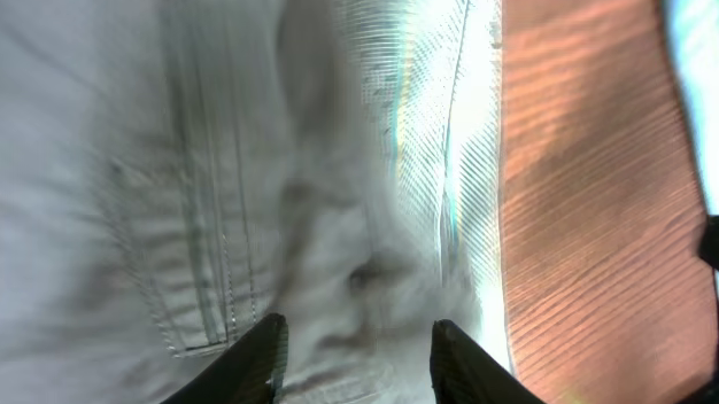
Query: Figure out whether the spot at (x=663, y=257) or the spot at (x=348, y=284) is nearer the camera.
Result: the spot at (x=348, y=284)
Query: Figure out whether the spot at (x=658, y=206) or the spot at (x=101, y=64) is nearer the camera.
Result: the spot at (x=101, y=64)
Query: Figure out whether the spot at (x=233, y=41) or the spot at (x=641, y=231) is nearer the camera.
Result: the spot at (x=233, y=41)
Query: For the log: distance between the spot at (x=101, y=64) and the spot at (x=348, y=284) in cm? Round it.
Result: 15 cm
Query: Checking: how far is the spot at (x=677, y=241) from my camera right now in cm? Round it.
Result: 27 cm
